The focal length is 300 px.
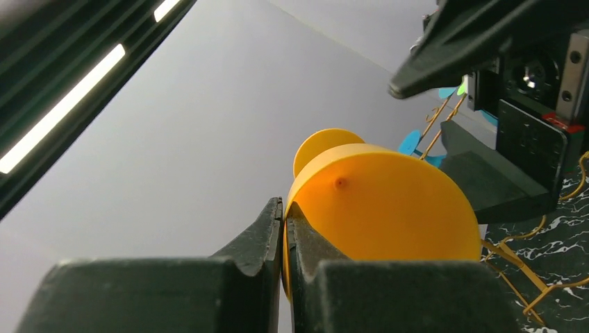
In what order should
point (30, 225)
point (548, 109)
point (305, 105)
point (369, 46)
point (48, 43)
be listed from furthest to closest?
point (48, 43), point (369, 46), point (305, 105), point (30, 225), point (548, 109)

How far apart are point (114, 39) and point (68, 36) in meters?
0.40

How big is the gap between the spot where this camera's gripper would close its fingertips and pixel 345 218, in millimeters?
31

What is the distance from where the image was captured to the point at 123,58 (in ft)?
7.77

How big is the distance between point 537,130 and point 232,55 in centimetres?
74.1

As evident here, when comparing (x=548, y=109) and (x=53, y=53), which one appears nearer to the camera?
(x=548, y=109)

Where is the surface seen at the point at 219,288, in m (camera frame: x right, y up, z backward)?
(-0.007, -0.013, -0.032)

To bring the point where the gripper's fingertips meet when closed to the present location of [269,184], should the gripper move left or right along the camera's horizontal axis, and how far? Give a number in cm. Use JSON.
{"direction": "left", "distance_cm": 4.2}

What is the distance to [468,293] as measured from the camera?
0.03m

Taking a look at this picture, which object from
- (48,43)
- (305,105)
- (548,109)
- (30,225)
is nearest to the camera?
(548,109)

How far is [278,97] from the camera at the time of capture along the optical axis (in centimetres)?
77.9

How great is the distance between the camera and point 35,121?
6.220ft

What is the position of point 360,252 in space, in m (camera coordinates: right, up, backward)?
(0.033, -0.039, -0.139)

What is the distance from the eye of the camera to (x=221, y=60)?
781mm

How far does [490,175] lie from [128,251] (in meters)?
0.63

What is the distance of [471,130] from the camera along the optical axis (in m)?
0.87

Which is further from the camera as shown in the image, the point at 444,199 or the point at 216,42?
the point at 216,42

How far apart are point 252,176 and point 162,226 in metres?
0.22

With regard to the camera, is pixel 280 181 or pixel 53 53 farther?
pixel 53 53

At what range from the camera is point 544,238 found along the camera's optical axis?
60.1 centimetres

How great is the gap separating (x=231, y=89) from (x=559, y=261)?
0.78 meters

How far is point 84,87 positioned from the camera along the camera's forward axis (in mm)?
2135

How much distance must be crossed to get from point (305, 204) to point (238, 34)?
794mm

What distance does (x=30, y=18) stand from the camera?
5.148 feet

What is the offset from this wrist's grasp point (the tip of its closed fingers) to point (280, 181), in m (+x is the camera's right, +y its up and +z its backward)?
(-0.018, -0.011, -0.562)

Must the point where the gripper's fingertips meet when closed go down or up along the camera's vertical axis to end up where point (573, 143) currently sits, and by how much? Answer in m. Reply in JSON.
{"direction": "up", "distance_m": 0.031}

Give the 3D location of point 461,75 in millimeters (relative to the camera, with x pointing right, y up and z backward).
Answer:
(74, 41, -128)
